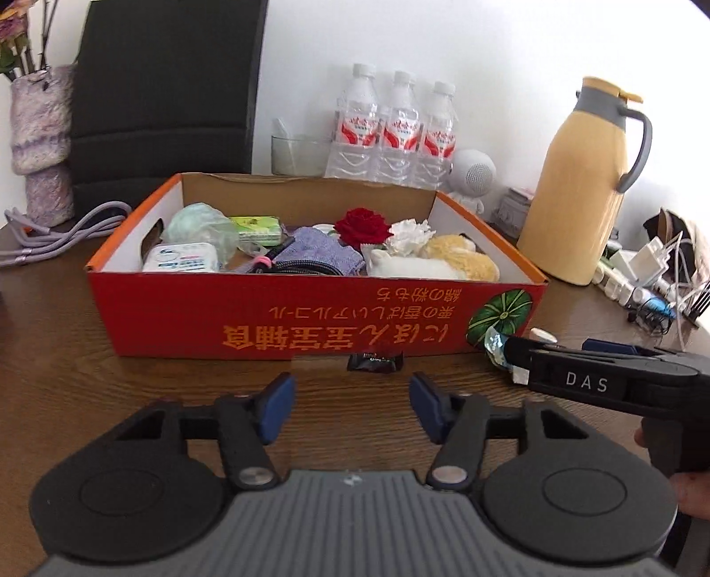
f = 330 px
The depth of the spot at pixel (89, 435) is 136 mm.
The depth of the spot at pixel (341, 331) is 212 mm.
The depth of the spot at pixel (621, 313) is 378 mm.
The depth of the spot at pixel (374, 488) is 56 mm.
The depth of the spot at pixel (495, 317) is 235 mm.
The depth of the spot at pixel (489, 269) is 266 mm.
